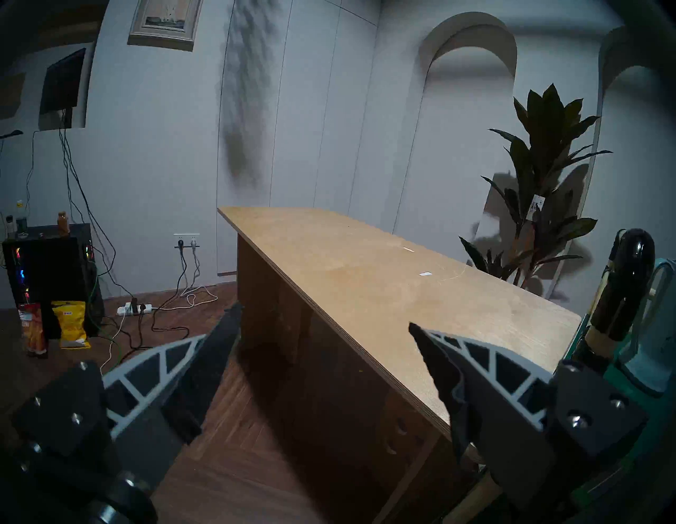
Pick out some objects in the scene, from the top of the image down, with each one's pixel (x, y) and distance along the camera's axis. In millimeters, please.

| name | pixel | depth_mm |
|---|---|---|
| small white paper | [538, 201] | 1111 |
| green potted plant | [540, 201] | 1112 |
| white wall socket | [187, 238] | 1761 |

